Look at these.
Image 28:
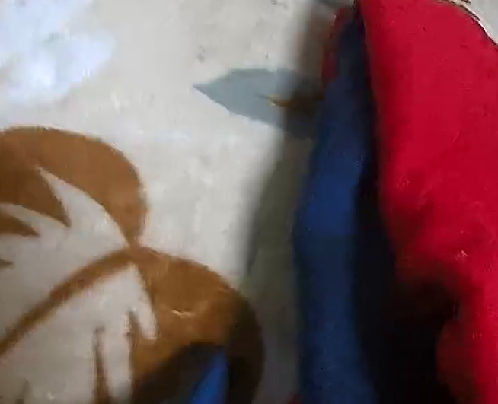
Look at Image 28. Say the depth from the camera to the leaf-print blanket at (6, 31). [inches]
5.3
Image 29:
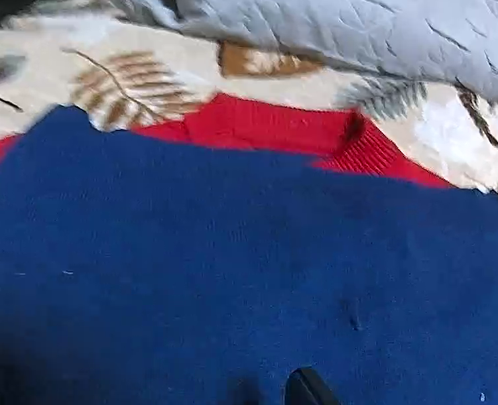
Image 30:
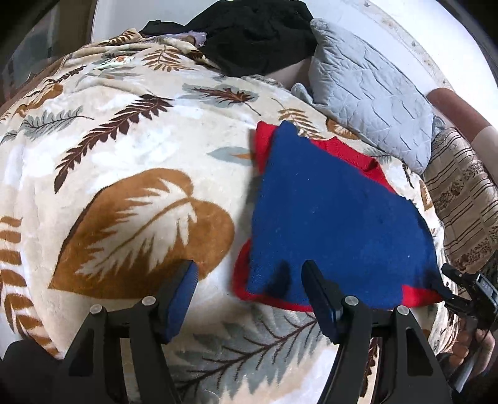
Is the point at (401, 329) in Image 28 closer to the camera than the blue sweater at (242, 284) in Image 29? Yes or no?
yes
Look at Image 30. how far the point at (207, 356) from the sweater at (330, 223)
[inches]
6.3
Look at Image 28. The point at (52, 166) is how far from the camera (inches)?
4.8
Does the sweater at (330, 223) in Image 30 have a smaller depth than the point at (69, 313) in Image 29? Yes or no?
no
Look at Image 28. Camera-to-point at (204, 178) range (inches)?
5.7
